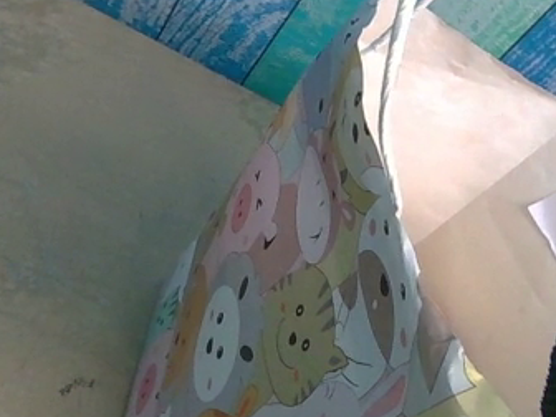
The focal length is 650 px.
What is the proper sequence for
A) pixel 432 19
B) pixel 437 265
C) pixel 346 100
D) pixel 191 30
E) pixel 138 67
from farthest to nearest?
pixel 191 30
pixel 138 67
pixel 437 265
pixel 432 19
pixel 346 100

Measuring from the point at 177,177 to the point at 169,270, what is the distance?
95mm

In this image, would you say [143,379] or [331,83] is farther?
[143,379]

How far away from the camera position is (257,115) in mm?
609

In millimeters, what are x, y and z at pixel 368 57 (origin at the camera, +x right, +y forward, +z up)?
(31, 224, 53)

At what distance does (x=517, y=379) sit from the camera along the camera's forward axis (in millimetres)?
307

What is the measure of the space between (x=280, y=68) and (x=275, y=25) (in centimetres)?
4.7

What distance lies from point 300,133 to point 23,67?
1.014 ft

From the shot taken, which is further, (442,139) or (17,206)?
(17,206)

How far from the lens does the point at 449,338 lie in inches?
6.32

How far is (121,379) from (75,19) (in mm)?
323

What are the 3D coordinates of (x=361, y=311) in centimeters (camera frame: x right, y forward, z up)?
(2.5, 20.5, -3.1)

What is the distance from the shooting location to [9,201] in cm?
42.1

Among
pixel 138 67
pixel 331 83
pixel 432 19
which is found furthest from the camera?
pixel 138 67

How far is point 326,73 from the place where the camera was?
258 millimetres

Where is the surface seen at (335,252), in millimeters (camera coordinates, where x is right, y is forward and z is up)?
(20, 230, -15)

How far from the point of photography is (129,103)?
529 millimetres

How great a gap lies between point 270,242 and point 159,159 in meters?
0.263

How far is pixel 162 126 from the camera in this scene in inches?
21.05

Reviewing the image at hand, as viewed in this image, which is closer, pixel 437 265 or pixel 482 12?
pixel 437 265

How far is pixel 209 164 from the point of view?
1.765 feet

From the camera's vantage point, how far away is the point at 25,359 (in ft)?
1.221

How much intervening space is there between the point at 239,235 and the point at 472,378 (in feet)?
0.511
